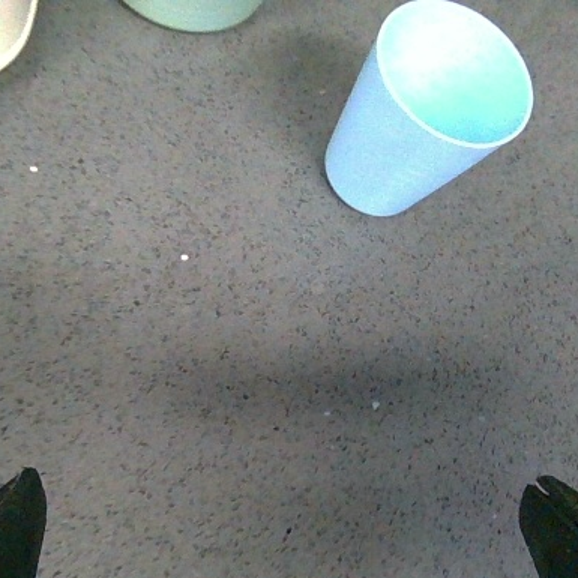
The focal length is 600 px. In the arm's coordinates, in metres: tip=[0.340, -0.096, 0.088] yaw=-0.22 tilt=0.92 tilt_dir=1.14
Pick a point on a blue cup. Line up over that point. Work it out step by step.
Blue cup: pixel (440, 96)
Going straight down, the gripper lands at: (133, 553)
Gap right in the picture ≈ 0.129 m
Gap up in the picture ≈ 0.220 m
Picture right, in the arm's axes = (cos(yaw), sin(yaw)) = (cos(-0.22), sin(-0.22)) = (0.976, -0.218)
Picture up, in the arm's axes = (-sin(yaw), cos(yaw)) = (0.218, 0.976)
Move = gap right × picture right + gap up × picture up = 0.129 × (0.976, -0.218) + 0.220 × (0.218, 0.976) = (0.174, 0.187) m
New position = tip + move = (0.340, -0.096) + (0.174, 0.187) = (0.514, 0.091) m
Length of the move = √(0.174² + 0.187²) = 0.255 m
Already lined up (within 0.02 m)? 0.255 ≥ 0.02, so no
